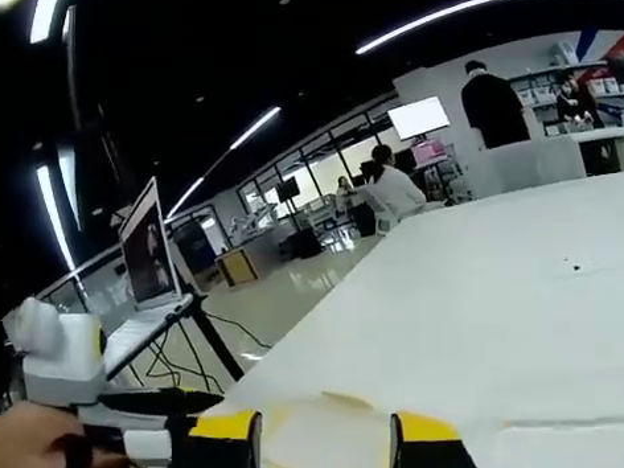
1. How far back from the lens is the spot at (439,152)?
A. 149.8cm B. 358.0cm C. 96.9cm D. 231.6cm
D. 231.6cm
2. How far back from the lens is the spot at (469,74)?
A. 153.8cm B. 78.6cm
A. 153.8cm
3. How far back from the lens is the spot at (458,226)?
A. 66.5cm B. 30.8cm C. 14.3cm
A. 66.5cm
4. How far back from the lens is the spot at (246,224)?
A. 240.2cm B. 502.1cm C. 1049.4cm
B. 502.1cm
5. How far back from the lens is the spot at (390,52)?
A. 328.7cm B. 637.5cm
A. 328.7cm
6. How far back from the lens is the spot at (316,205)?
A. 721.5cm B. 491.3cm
B. 491.3cm
